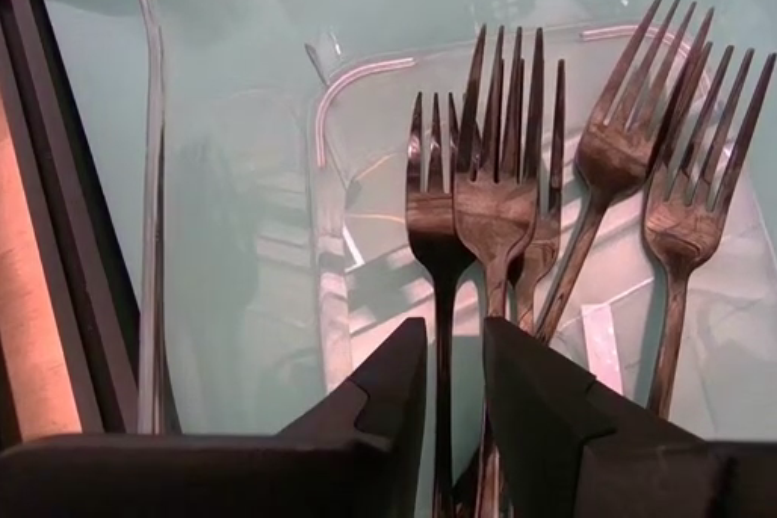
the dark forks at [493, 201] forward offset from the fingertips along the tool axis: 0.055 m
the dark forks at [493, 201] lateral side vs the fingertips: right
